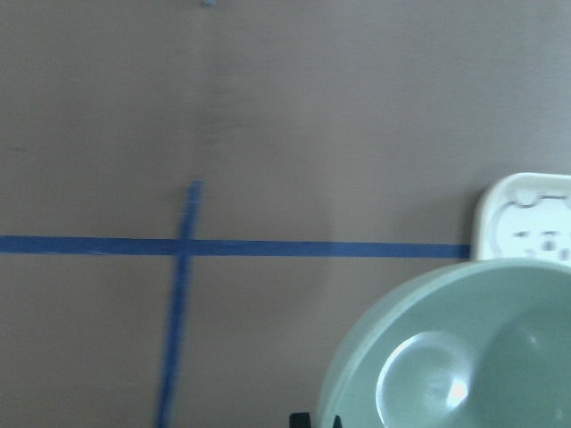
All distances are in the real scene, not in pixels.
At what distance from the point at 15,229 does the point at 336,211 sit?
0.20 metres

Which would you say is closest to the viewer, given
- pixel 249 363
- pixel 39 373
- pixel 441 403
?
pixel 441 403

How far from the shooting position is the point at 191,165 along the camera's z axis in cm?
26.0

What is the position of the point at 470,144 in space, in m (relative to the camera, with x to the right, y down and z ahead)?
(0.148, -0.058, 0.333)

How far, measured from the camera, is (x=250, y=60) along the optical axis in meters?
0.27

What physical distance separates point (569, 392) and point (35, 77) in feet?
1.03

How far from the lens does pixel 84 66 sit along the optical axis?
0.778ft

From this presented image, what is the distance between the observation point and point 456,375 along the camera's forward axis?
200 mm

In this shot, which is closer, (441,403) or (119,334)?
(441,403)

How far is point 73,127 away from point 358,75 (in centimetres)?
18.9

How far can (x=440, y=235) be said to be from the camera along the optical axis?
32.7 centimetres

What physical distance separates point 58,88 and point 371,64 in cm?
20.5

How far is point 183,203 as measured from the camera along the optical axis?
0.26 metres

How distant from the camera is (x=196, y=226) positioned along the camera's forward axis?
264 mm

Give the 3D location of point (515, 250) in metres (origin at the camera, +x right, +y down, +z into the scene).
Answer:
(0.195, 0.029, 0.352)

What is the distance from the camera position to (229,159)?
0.27 meters

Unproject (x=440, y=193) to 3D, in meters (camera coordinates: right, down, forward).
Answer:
(0.120, -0.018, 0.324)

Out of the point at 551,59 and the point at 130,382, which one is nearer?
the point at 130,382

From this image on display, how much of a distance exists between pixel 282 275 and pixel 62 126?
0.532ft

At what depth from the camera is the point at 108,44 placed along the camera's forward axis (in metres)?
0.24

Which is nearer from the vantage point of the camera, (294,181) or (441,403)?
(441,403)

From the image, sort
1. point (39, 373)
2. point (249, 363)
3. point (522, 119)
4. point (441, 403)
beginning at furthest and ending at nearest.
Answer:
point (522, 119), point (249, 363), point (39, 373), point (441, 403)

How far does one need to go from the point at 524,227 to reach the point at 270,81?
0.25 metres
